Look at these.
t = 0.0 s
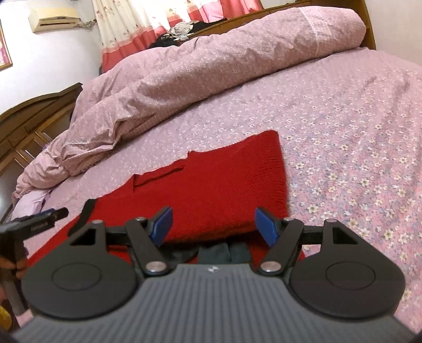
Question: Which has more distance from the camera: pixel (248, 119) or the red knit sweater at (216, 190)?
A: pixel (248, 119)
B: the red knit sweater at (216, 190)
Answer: A

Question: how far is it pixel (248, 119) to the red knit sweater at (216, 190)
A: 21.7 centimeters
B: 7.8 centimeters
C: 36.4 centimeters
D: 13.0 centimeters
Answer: A

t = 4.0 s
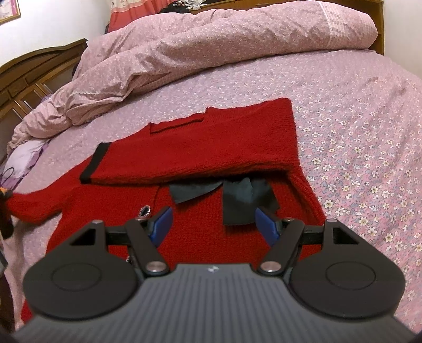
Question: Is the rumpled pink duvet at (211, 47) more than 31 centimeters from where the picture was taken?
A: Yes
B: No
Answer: A

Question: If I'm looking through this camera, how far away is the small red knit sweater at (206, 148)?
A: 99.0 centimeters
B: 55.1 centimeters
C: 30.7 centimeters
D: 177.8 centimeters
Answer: C

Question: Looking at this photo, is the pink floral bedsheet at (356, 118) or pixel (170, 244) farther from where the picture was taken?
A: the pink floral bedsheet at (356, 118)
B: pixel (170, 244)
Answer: A

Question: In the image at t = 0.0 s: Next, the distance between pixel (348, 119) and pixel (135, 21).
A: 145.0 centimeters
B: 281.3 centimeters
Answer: B

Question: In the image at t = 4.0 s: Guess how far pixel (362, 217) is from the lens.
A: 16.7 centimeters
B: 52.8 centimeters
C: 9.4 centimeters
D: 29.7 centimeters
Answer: A

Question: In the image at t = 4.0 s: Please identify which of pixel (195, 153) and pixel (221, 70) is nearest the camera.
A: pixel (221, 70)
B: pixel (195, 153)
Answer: B

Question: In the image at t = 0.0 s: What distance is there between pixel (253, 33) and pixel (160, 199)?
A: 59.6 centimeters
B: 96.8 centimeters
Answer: A

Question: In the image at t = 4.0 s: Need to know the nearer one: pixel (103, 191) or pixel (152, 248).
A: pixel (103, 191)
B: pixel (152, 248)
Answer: B

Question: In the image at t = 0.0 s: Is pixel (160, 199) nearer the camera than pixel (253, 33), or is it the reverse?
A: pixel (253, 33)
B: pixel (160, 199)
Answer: B

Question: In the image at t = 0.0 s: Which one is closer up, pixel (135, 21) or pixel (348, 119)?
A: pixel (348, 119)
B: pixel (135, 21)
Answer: A

